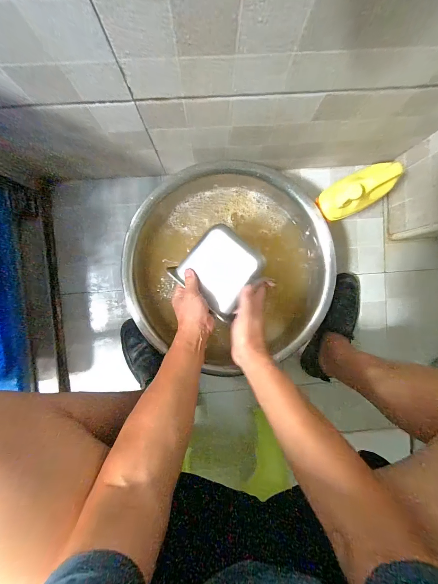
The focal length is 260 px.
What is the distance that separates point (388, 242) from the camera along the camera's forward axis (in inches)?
28.04

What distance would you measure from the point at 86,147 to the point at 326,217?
0.594m

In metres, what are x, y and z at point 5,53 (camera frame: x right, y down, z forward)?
(-0.390, -0.437, 0.475)

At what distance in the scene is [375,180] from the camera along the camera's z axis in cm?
49.9

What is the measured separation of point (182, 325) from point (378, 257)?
1.992 ft

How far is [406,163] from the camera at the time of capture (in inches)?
24.70

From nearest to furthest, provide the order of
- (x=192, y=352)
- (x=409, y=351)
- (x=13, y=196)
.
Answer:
1. (x=192, y=352)
2. (x=13, y=196)
3. (x=409, y=351)

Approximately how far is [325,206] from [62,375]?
0.777 metres

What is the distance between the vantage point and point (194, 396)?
40.6 cm

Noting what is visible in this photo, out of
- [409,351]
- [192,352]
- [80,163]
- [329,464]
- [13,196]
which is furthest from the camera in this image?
[409,351]

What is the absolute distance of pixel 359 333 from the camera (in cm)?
75.6

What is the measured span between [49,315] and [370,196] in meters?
0.791

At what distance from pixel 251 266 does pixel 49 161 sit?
532 mm

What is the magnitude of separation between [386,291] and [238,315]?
1.761ft

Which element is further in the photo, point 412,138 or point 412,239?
point 412,239

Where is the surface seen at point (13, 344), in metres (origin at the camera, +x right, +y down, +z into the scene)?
(-0.431, 0.110, 0.545)

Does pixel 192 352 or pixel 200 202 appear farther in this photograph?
pixel 200 202

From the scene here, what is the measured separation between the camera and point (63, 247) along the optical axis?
699 millimetres

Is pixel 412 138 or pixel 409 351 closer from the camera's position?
pixel 412 138

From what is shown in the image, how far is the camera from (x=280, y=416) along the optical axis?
368 mm

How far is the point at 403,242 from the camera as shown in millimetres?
686

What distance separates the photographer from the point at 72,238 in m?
0.710

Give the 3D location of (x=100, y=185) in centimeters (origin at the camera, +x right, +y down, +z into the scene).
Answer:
(-31.9, -28.6, 69.9)
